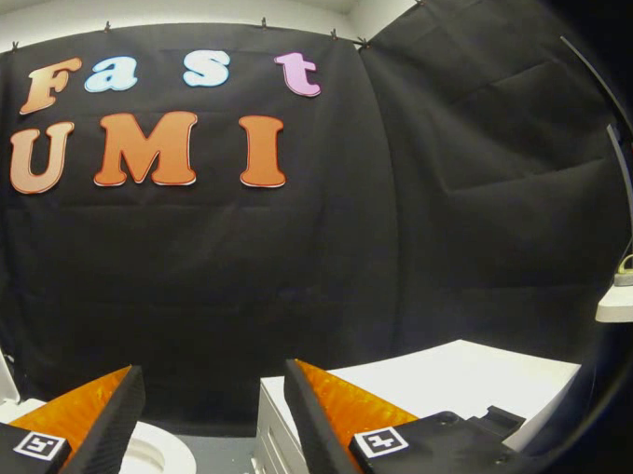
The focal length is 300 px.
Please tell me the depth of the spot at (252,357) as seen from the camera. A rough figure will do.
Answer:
1065 millimetres
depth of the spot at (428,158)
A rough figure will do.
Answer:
1111 millimetres
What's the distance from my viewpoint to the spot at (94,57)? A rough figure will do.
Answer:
860 millimetres
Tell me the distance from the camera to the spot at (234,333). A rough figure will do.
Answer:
1045 millimetres
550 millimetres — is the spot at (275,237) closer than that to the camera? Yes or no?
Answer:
no
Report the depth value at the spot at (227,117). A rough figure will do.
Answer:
1041 millimetres
